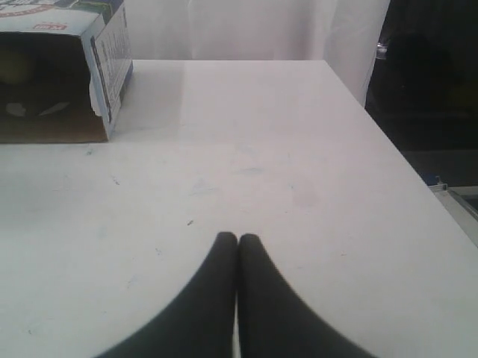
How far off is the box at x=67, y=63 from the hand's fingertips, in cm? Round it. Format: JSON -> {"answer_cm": 38}
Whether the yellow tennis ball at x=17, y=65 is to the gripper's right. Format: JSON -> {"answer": false}
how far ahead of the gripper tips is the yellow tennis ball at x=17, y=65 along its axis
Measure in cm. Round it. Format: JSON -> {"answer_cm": 33}
